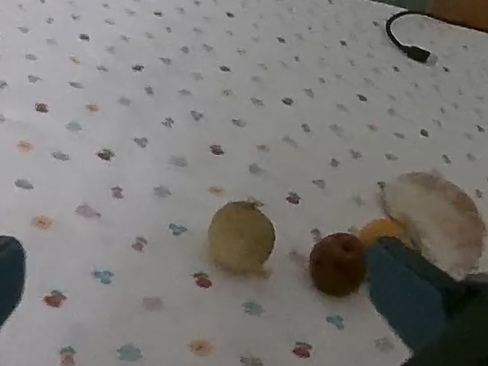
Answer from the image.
Would a ruler show the small round yellow-green fruit at (x=239, y=239) as wider than 1.1 centimeters? Format: JSON Answer: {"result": true}
how far away is the small round green-brown fruit at (x=339, y=268) from the camera in this shot
(in cm) Roughly is fine. Format: JSON Answer: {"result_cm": 22}
